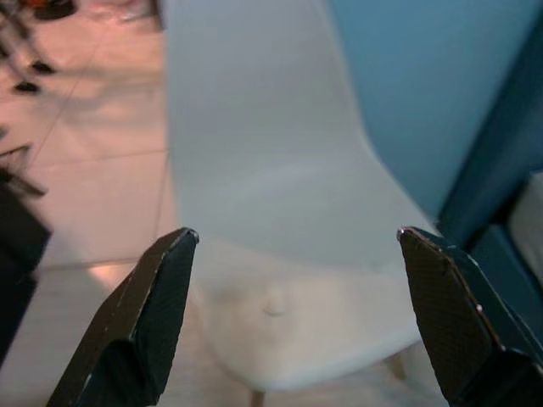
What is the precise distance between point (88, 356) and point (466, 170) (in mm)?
958

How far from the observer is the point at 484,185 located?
2.684ft

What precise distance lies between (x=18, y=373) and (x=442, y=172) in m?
1.18

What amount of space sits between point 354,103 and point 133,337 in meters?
0.61

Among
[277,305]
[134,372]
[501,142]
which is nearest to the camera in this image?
[134,372]

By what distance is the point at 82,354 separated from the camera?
6.5 centimetres

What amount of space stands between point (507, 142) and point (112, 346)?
2.994ft

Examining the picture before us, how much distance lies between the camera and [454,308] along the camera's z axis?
0.08m

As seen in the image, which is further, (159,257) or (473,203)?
(473,203)

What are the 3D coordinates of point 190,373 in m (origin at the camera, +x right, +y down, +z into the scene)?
(-0.204, 0.416, 0.837)

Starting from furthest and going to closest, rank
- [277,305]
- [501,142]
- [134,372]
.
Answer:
[501,142], [277,305], [134,372]

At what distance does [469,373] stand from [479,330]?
0.40 inches

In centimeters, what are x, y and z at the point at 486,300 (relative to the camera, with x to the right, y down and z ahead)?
(4.5, 2.1, 7.3)

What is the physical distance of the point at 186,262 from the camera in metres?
0.10

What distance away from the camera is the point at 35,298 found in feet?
3.34

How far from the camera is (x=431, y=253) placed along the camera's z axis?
0.296 feet

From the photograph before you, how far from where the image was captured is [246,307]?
52.9 cm

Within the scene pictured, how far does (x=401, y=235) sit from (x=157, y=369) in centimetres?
8.0

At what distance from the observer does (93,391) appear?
0.204 feet

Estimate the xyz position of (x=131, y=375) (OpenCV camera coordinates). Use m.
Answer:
(-0.030, 0.036, 0.072)

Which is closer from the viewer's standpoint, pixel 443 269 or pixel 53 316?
pixel 443 269

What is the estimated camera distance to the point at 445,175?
882 mm

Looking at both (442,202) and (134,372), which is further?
(442,202)
